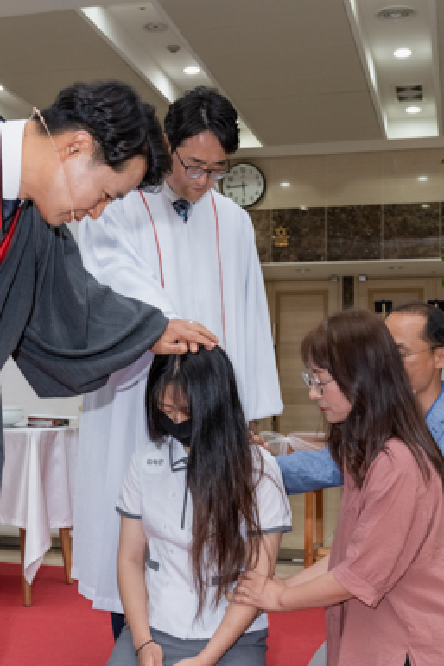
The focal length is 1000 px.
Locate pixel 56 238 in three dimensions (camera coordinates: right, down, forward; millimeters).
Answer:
(-329, -186, 1989)

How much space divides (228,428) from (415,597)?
56cm

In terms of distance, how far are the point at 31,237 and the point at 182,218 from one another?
2.78 feet

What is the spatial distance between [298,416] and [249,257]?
9.01 meters

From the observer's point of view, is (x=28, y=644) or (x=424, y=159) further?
(x=424, y=159)

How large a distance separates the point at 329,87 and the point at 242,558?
247 inches

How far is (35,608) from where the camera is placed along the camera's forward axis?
402 centimetres

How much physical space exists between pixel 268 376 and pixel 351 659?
2.95ft

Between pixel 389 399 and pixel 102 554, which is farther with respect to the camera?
pixel 102 554

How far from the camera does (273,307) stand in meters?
11.7

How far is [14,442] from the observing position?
4193mm

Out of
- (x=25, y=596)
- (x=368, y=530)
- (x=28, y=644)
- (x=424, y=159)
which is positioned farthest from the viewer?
(x=424, y=159)

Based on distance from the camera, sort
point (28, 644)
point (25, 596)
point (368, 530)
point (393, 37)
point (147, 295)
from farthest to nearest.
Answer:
point (393, 37), point (25, 596), point (28, 644), point (147, 295), point (368, 530)

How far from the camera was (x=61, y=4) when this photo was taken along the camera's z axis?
4718 millimetres

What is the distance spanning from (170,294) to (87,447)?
1.53ft

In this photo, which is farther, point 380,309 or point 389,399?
point 380,309

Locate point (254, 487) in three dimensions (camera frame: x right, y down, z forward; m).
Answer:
(0.08, 0.37, 2.36)

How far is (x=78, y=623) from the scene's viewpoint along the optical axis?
3.77 meters

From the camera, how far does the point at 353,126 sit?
9.42 metres

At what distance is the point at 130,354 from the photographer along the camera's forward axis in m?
2.06

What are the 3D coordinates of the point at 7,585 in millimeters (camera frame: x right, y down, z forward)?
(-970, 1146, 4431)

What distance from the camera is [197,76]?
7986 millimetres

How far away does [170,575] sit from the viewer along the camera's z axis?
236cm
